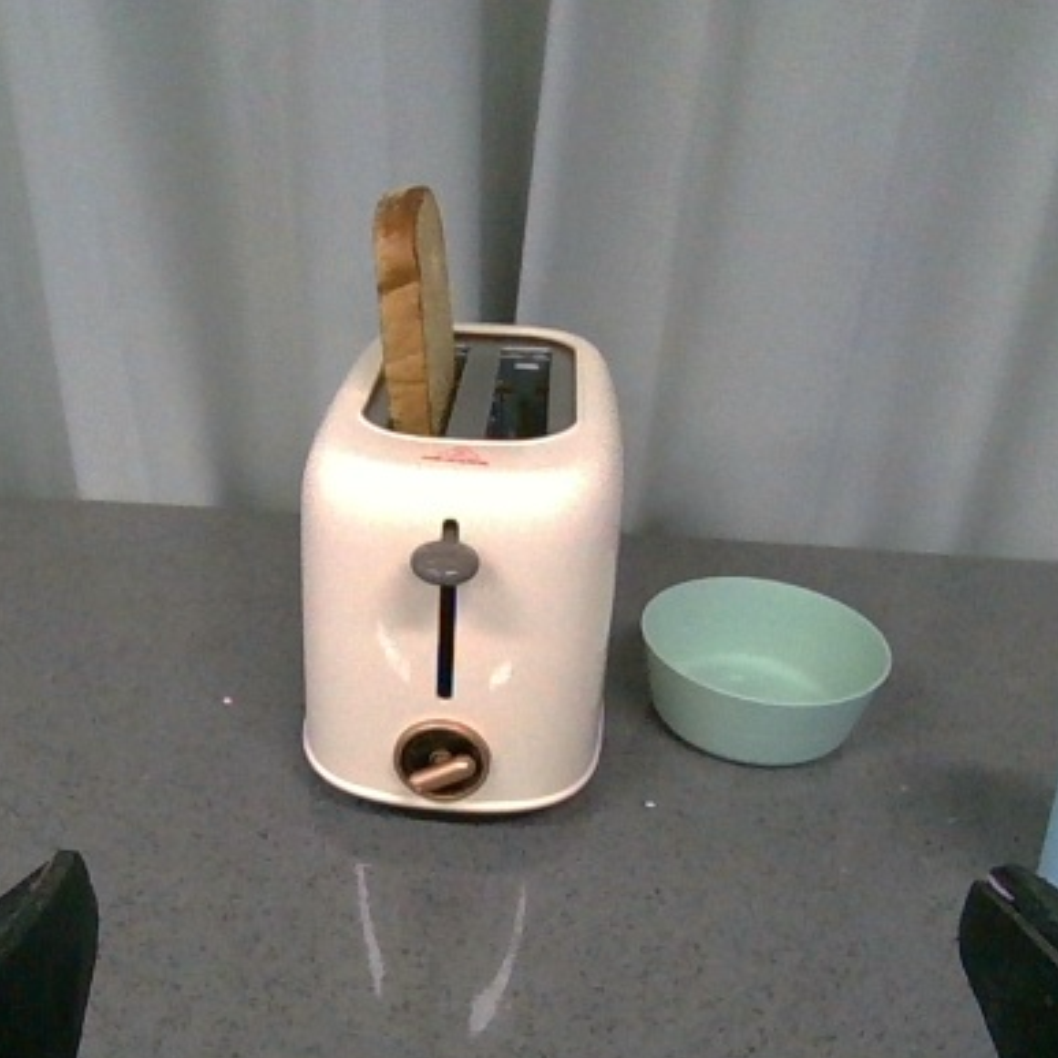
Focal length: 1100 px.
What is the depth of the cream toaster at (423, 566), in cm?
42.4
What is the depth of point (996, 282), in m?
0.630
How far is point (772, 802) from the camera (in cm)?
49.4
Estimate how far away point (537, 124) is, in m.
0.596
